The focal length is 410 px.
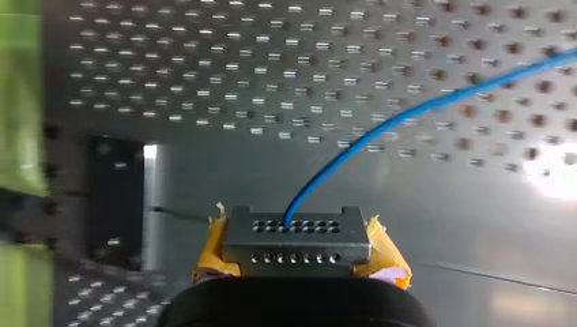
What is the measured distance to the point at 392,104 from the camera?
0.26m

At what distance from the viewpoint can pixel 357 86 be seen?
26.3 cm

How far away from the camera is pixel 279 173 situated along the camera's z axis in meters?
0.28

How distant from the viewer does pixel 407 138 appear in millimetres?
261

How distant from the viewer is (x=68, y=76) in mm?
304

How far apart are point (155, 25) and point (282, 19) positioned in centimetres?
9.0

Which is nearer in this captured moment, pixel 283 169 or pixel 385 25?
pixel 385 25

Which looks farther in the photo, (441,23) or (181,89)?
(181,89)

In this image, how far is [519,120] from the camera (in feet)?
0.81

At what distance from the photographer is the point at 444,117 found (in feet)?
0.84

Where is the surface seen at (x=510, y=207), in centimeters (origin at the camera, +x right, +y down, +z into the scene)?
(13.6, 2.0, 25.4)

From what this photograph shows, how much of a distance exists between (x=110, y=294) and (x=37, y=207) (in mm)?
90

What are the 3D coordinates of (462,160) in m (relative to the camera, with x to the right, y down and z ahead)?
(0.107, -0.009, 0.256)

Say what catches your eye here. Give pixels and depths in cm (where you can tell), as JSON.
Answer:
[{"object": "blue cable", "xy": [380, 128]}, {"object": "desk", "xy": [204, 87], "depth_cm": 28.4}, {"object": "connector", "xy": [293, 236]}]

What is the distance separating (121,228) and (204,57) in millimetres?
141

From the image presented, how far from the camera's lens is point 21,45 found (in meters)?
0.31

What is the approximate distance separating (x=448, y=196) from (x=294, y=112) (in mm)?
113
